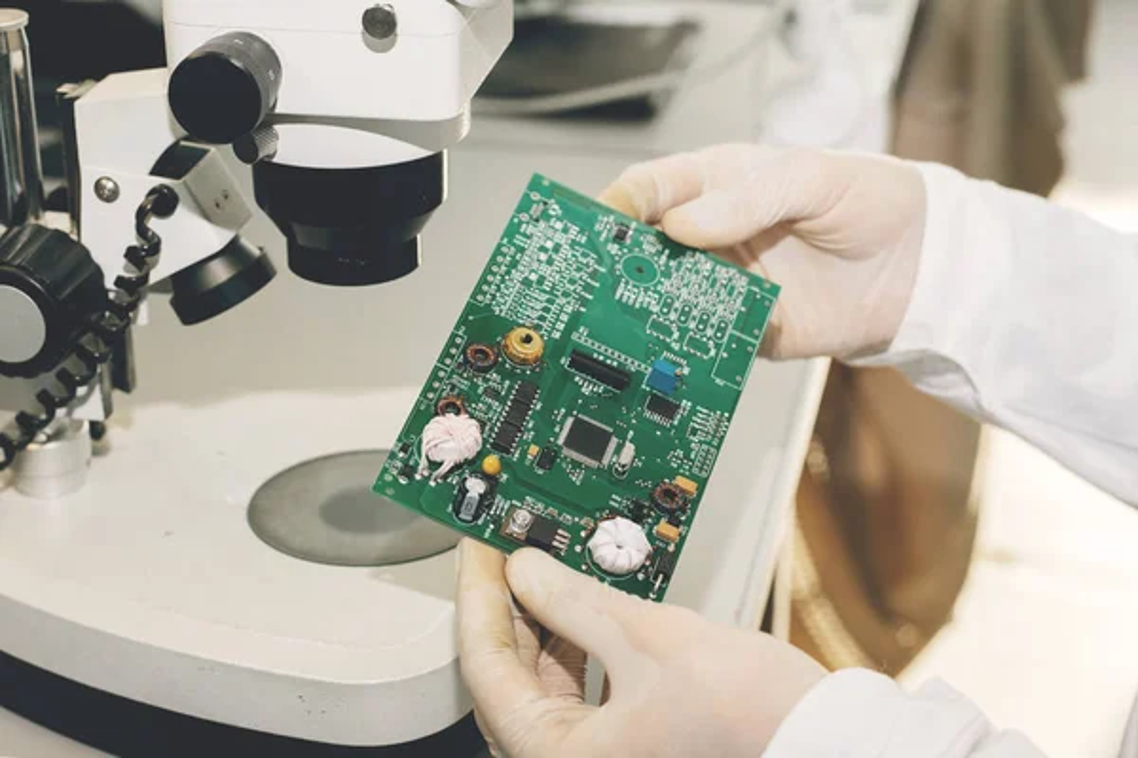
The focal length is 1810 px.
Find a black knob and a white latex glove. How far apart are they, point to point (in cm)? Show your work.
Black knob: pixel (226, 88), depth ~ 59.3 cm
White latex glove: pixel (795, 235), depth ~ 85.2 cm
Gap in the image plane ~ 22.1 cm
Depth gap = 85.2 - 59.3 = 25.9 cm
Distance = sqrt(gap in the image plane**2 + depth gap**2) = sqrt(22.1**2 + 25.9**2) = 34.0 cm
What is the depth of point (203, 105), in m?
0.60
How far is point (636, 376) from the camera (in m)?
0.69
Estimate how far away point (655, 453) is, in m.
0.68
